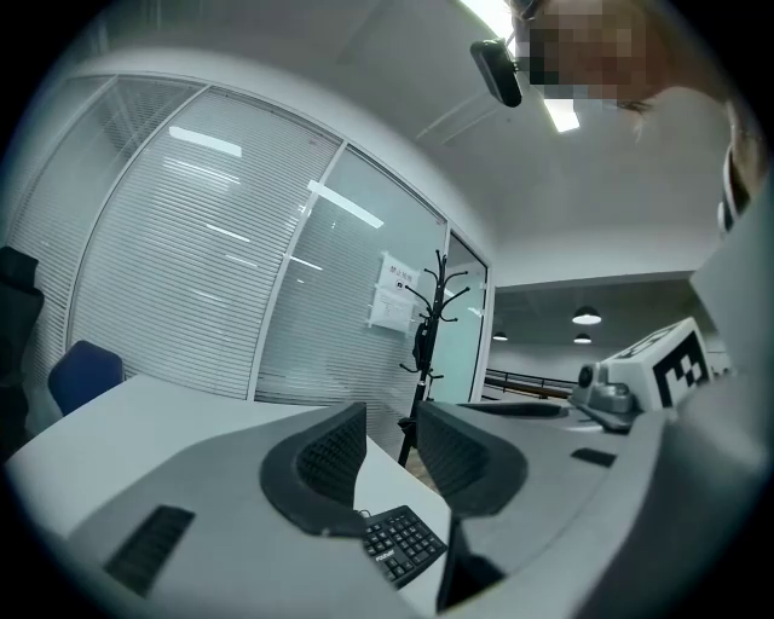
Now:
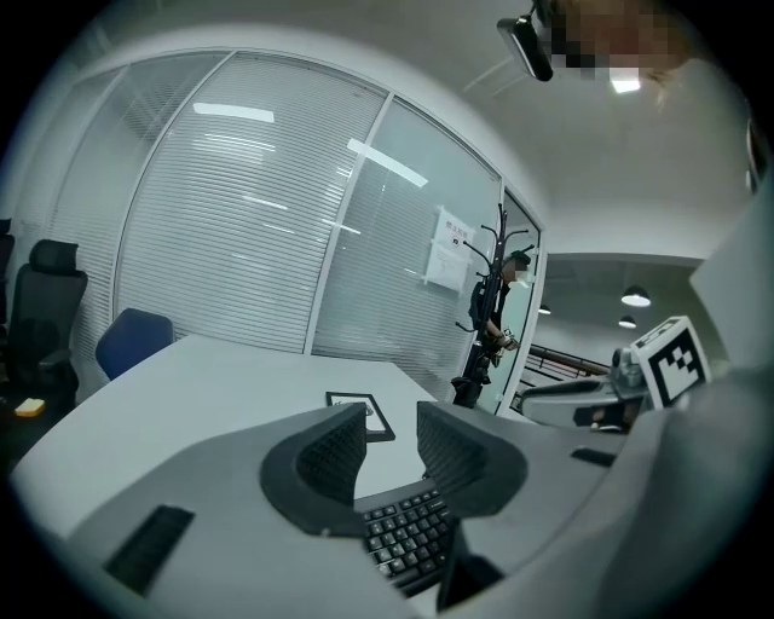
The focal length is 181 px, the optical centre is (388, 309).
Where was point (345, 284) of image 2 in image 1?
[288, 328]
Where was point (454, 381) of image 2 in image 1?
[401, 422]
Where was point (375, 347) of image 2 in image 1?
[321, 390]
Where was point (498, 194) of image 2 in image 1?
[444, 236]
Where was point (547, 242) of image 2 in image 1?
[494, 277]
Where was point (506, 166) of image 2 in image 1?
[453, 209]
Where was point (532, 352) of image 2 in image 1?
[488, 381]
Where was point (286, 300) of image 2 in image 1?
[230, 343]
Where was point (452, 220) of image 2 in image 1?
[396, 265]
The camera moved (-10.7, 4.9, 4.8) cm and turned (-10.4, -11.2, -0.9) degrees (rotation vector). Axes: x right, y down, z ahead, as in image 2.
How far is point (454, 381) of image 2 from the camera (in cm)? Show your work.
In image 1: (401, 422)
Lens distortion: too large to triangulate
Estimated depth ≈ 85.5 cm
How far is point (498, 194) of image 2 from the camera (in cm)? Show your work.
In image 1: (444, 236)
Lens distortion: too large to triangulate
Estimated depth ≈ 118.7 cm
